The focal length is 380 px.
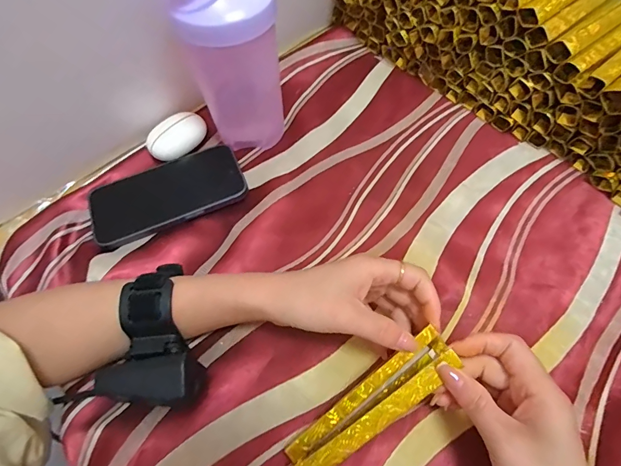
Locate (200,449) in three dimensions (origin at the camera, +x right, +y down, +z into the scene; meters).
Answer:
(-0.078, 0.153, 0.277)

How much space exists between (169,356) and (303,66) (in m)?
0.353

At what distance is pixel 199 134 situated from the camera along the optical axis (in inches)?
16.26

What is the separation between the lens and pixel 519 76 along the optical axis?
36.5 cm

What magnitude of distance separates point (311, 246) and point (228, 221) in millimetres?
83

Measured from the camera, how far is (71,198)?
38.3 centimetres

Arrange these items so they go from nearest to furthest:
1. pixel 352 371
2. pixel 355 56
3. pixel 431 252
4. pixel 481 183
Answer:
pixel 352 371, pixel 431 252, pixel 481 183, pixel 355 56

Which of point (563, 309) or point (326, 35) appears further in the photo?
point (326, 35)

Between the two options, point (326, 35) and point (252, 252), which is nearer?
point (252, 252)

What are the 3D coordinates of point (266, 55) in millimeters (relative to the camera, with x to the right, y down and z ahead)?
(-38, -156, 337)

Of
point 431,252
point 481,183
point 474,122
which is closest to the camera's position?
point 431,252

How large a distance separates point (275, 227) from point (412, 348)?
16.6cm

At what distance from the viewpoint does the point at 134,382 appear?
0.270 m

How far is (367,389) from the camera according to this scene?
26.3 cm

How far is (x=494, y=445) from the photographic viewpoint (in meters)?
0.222

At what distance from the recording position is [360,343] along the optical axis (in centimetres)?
30.6

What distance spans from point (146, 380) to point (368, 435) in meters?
0.154

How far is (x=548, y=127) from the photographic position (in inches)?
14.67

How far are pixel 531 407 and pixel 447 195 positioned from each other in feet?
0.673

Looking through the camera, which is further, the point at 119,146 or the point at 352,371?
the point at 119,146

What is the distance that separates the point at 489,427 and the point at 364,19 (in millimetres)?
443

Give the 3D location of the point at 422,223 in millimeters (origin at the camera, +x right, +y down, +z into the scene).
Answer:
(106, -9, 358)

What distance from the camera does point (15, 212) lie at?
0.380 metres
